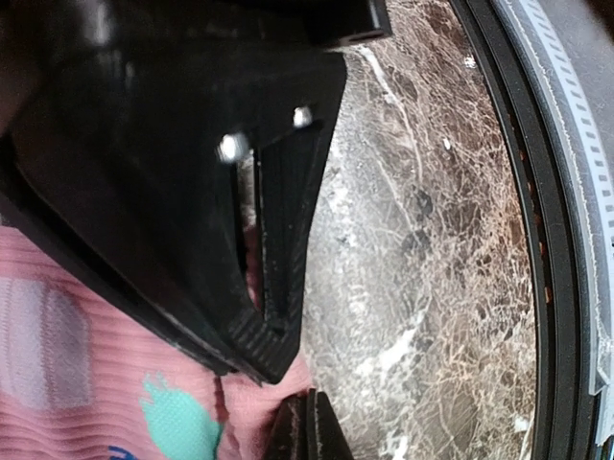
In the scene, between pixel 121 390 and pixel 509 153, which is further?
pixel 509 153

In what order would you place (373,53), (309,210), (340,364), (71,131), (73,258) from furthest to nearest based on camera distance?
1. (373,53)
2. (340,364)
3. (309,210)
4. (73,258)
5. (71,131)

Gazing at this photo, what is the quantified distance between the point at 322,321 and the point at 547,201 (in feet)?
0.460

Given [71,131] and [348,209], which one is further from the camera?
[348,209]

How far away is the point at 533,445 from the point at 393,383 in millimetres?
110

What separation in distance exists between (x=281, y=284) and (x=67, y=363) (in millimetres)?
74

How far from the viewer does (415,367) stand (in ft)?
0.373

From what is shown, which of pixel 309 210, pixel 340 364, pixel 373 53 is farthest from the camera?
pixel 373 53

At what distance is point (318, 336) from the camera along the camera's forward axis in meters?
0.108

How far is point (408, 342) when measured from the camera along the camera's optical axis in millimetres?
115

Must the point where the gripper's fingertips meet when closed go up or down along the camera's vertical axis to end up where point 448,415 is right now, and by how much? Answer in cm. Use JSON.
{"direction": "down", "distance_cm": 2.3}

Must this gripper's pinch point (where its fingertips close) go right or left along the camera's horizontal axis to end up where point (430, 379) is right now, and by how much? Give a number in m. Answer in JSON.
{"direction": "right", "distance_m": 0.049}

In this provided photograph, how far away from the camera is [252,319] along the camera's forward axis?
6.4cm

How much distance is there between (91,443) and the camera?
0.077 m

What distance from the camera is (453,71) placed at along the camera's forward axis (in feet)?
0.472

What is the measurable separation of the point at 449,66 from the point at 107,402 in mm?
206

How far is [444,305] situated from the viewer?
120mm

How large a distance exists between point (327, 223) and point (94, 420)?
105 millimetres

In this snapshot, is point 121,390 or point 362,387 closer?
point 121,390

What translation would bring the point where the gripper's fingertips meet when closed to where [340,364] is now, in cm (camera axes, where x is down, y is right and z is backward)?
(-0.8, 1.2, -1.6)

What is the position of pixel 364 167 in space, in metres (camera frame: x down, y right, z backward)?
(-0.024, 0.025, -0.122)

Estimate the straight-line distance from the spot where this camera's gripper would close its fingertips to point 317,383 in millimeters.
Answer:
13

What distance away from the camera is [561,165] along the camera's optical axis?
0.499ft

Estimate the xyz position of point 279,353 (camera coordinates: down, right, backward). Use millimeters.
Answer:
(30, -5, -78)

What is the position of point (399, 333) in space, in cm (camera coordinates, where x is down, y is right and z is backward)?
(3.8, 3.7, -11.4)

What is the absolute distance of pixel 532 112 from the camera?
15.5 cm

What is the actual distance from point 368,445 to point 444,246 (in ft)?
0.275
